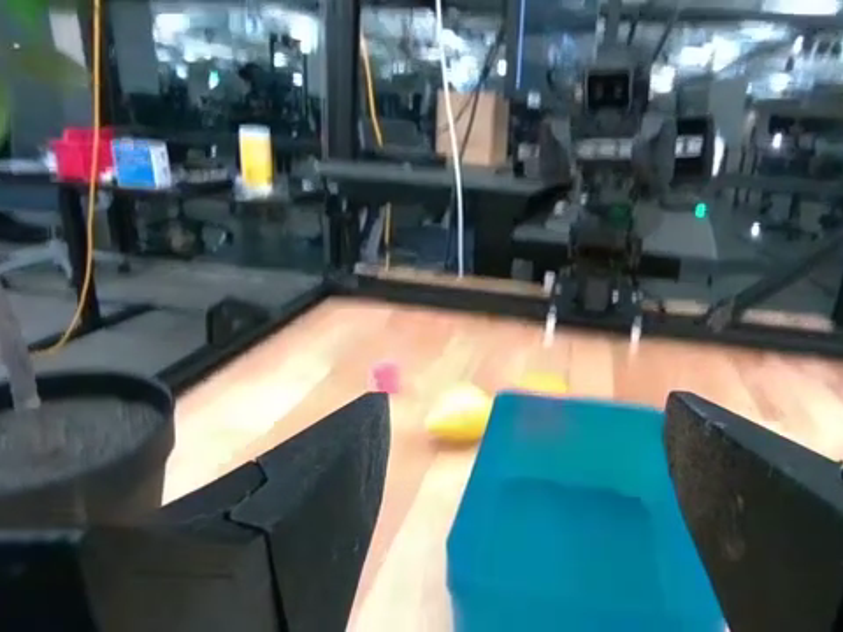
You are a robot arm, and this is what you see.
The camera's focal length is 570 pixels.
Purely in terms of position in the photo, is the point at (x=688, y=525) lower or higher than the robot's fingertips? The point at (x=688, y=525) is lower in the photo.
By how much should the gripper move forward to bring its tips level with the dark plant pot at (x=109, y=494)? 0.115 metres along the approach axis.
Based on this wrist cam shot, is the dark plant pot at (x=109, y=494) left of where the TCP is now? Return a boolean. true
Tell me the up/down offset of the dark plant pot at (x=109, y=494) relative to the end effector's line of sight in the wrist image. About 0.104 metres down.
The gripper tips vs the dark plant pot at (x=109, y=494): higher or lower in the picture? In the picture, the gripper tips appear higher than the dark plant pot at (x=109, y=494).
